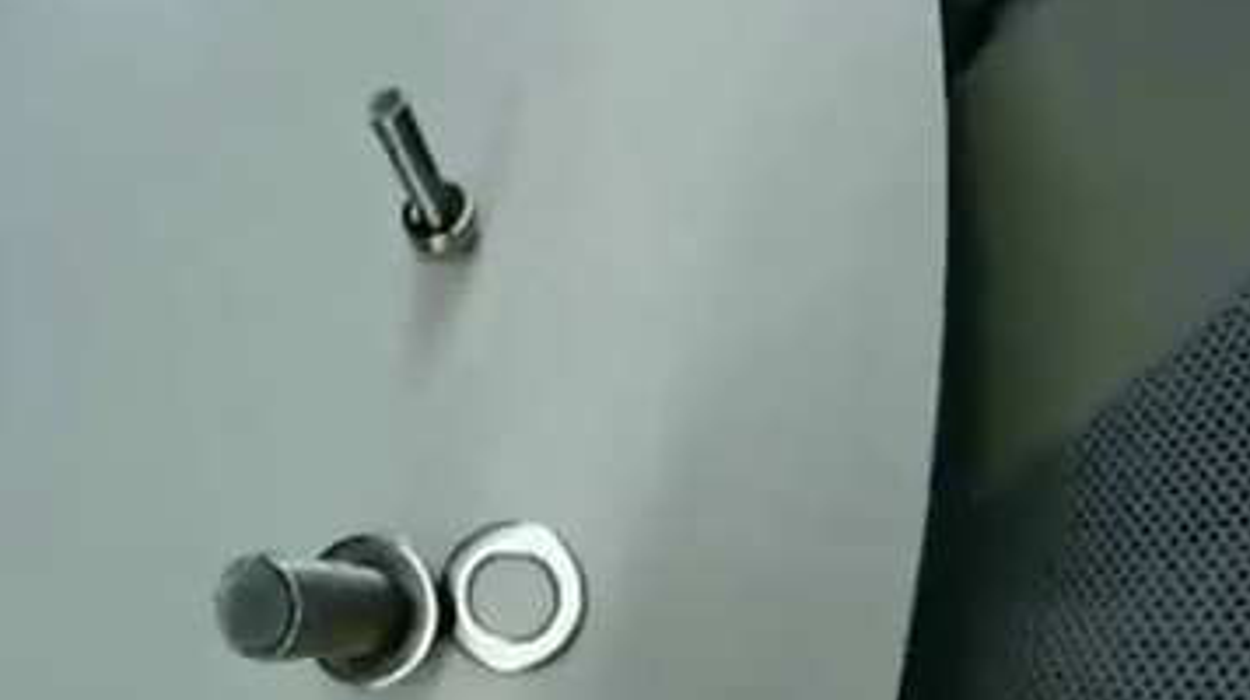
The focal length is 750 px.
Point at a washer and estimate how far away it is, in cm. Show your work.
Location: (530, 540)
Edge pixels: (514, 523), (514, 670)
Size in the image = 670 − 523 = 147 px
Actual size ≈ 3.7 cm
Distance = focal length × actual size ÷ size in the image = 750 × 3.7 ÷ 147 = 18.9 cm
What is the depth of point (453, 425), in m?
0.196
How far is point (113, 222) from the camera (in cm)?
21.9
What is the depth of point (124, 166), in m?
0.224
